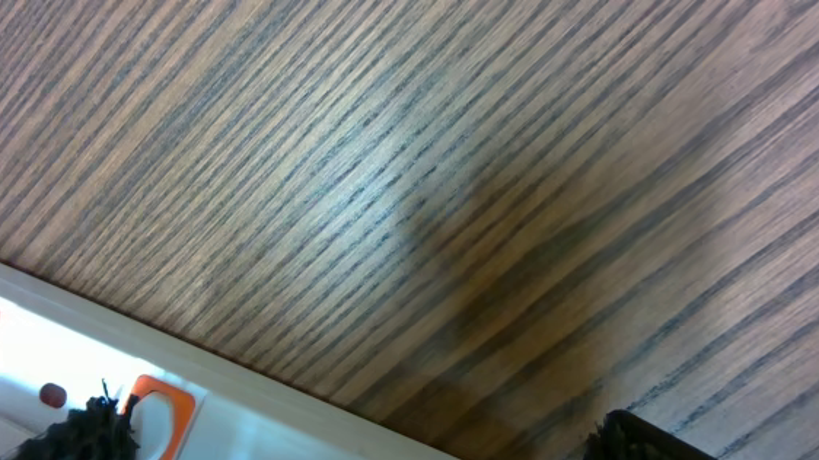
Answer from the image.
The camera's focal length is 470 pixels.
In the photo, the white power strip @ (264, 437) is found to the left of the gripper.
